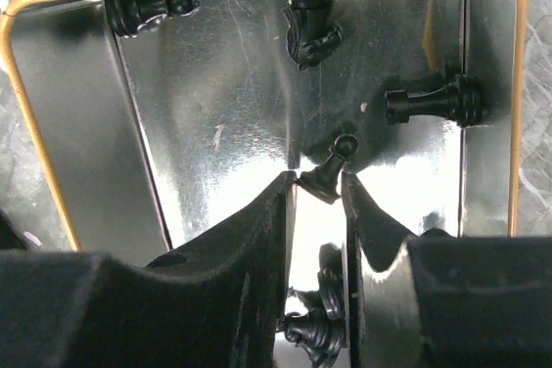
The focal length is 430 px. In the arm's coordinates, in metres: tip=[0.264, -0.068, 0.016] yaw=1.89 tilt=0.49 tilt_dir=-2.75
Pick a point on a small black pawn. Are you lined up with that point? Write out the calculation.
Small black pawn: pixel (316, 181)
Going straight down, the gripper lands at: (319, 176)
Gap right in the picture ~ -0.002 m
Gap up in the picture ~ -0.002 m
Picture right, in the arm's axes = (cos(yaw), sin(yaw)) = (cos(1.89), sin(1.89)) = (-0.314, 0.949)
Picture up, in the arm's axes = (-sin(yaw), cos(yaw)) = (-0.949, -0.314)
Move = gap right * picture right + gap up * picture up = -0.002 * (-0.314, 0.949) + (-0.002) * (-0.949, -0.314) = (0.003, -0.001) m
New position = tip + move = (0.264, -0.068) + (0.003, -0.001) = (0.267, -0.069) m
Distance to move = sqrt(0.003**2 + (-0.001)**2) = 0.003 m
Lined up (within 0.02 m)? 0.003 < 0.02, so yes
